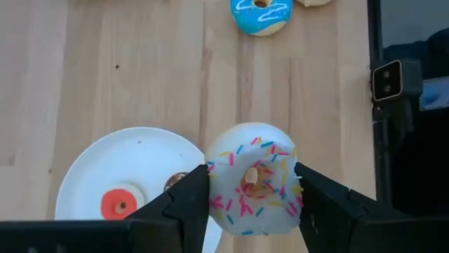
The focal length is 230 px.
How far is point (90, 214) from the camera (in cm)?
27.0
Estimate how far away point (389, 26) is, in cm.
32.0
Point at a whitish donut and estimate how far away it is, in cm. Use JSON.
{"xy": [256, 190], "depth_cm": 9.7}
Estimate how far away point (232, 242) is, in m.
0.280
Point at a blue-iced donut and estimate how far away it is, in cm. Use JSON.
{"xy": [259, 20], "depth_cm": 28.6}
